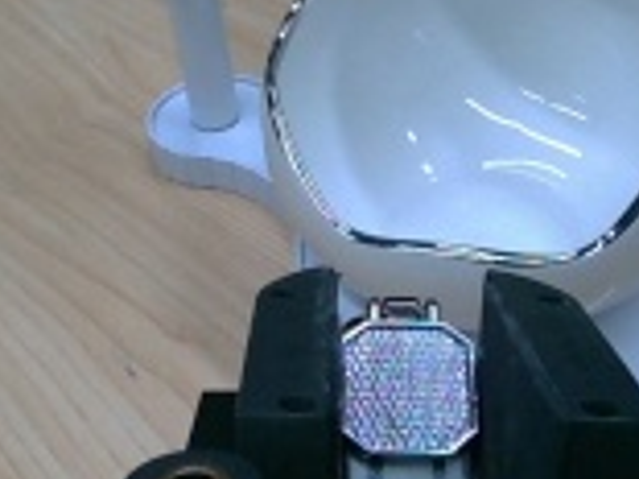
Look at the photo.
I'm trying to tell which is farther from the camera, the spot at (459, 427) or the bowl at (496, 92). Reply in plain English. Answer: From the camera's viewpoint, the farther of the spot at (459, 427) and the bowl at (496, 92) is the bowl at (496, 92).
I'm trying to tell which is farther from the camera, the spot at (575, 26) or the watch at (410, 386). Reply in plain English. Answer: From the camera's viewpoint, the farther of the spot at (575, 26) and the watch at (410, 386) is the spot at (575, 26).
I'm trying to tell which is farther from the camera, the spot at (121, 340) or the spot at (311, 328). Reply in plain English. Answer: From the camera's viewpoint, the farther of the spot at (121, 340) and the spot at (311, 328) is the spot at (121, 340).
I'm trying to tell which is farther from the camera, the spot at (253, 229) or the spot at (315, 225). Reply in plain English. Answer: From the camera's viewpoint, the farther of the spot at (253, 229) and the spot at (315, 225) is the spot at (253, 229).
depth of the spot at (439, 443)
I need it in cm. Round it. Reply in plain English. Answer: The spot at (439, 443) has a depth from the camera of 9cm.
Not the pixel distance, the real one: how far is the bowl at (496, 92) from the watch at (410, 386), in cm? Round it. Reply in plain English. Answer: In the real scene, the bowl at (496, 92) and the watch at (410, 386) are separated by 23cm, point to point.
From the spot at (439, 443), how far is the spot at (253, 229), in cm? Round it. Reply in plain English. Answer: A straight line from the spot at (439, 443) to the spot at (253, 229) would be 26cm long.
